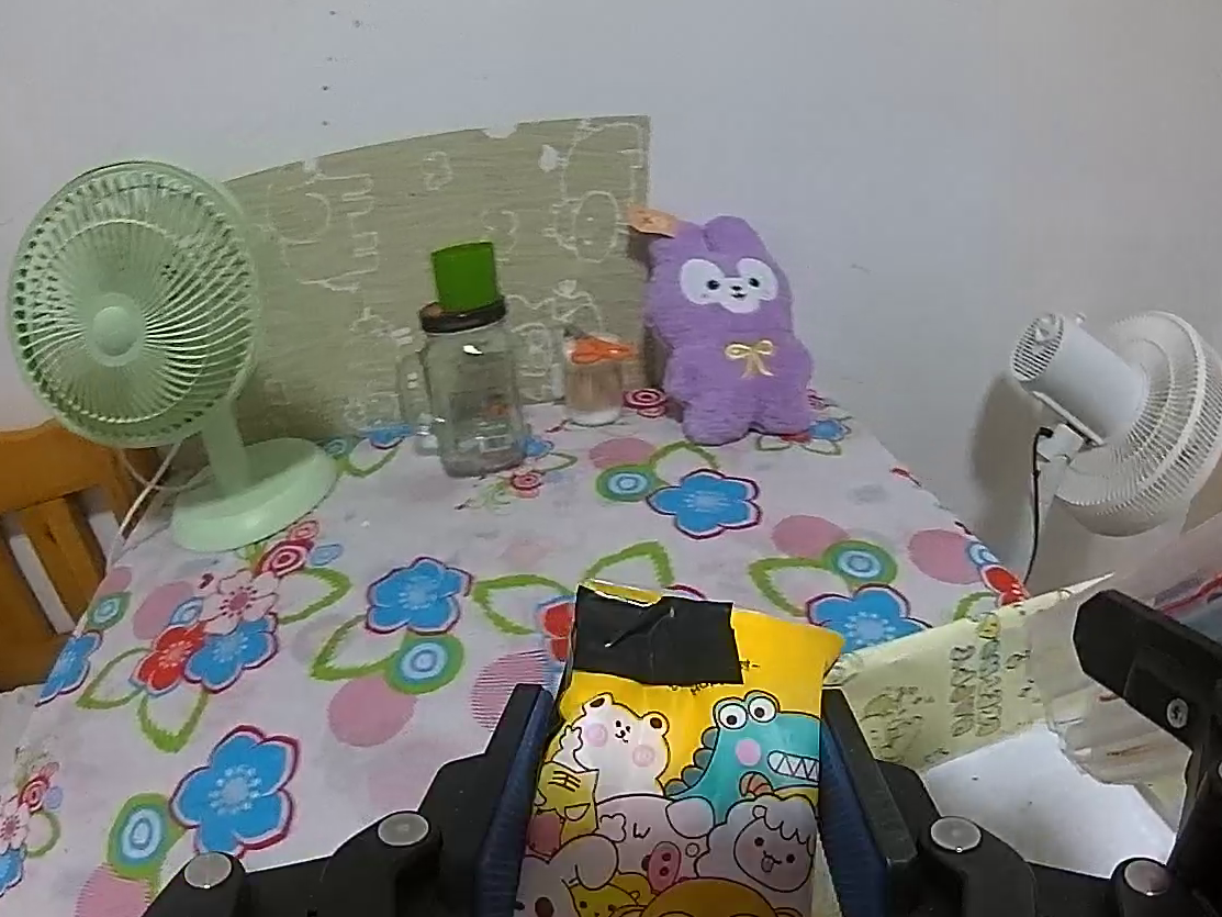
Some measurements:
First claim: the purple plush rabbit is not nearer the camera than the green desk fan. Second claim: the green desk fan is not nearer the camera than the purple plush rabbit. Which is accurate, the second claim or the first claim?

the first claim

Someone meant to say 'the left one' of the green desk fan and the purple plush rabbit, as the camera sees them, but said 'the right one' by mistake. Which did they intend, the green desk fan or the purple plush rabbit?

the green desk fan

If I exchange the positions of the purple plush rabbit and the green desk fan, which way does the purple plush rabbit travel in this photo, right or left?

left

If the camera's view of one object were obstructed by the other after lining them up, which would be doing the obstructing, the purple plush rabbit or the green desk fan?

the green desk fan

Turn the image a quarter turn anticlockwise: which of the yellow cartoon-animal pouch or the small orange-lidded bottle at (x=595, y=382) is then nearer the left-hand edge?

the small orange-lidded bottle

